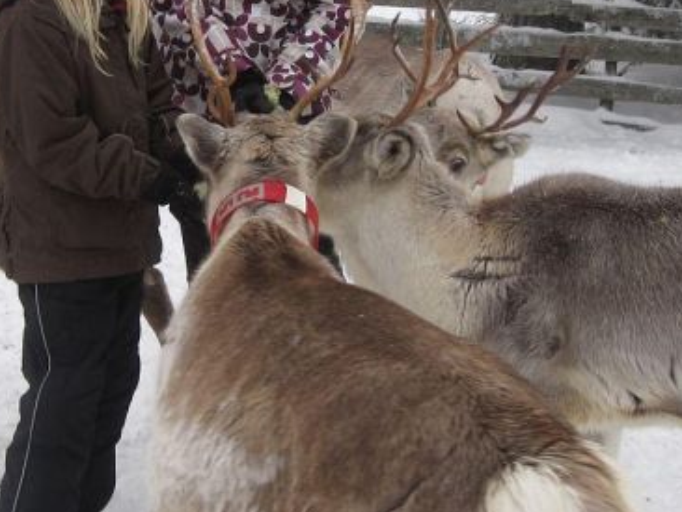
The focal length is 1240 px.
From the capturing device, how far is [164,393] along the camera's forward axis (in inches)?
112

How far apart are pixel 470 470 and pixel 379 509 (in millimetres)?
169

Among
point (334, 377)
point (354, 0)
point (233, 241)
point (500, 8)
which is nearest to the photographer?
point (334, 377)

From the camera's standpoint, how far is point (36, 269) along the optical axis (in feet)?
11.9

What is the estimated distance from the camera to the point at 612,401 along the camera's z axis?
382 centimetres

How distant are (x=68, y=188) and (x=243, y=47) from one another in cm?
79

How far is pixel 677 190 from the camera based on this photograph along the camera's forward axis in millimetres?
4039

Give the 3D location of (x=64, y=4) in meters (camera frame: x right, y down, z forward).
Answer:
(-0.79, -0.72, 3.47)

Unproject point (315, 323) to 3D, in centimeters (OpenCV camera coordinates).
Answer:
(-6, 14, 264)

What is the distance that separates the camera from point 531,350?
382cm

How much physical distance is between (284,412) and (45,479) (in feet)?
5.11

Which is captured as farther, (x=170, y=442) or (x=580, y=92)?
(x=580, y=92)

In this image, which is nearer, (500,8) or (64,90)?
(64,90)

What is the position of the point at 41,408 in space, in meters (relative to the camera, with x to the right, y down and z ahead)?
(-0.91, 0.46, 3.71)

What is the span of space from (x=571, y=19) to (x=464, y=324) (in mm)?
6577

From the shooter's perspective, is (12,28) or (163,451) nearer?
(163,451)

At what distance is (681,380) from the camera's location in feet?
12.3

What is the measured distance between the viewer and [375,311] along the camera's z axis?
2.67 meters

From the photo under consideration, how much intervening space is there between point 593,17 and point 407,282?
629cm

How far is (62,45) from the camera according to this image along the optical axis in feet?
11.4

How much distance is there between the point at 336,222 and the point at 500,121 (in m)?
1.36

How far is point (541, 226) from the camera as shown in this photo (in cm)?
396

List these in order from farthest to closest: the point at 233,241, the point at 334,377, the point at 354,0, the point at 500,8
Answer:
the point at 500,8 > the point at 354,0 > the point at 233,241 > the point at 334,377
